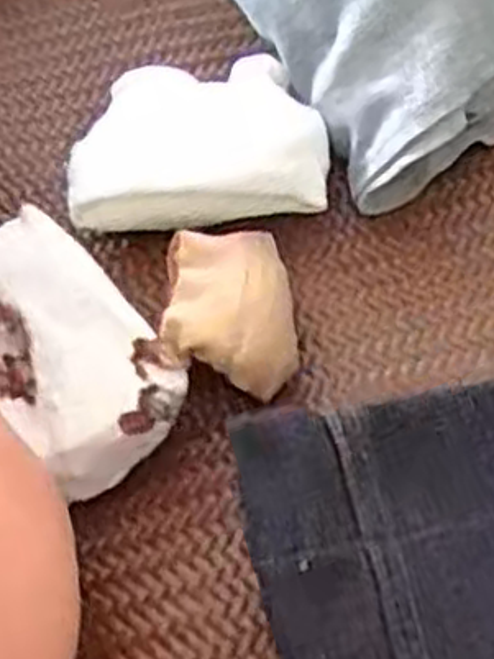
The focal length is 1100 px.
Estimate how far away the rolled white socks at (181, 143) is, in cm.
43.3
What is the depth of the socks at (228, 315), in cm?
39.1
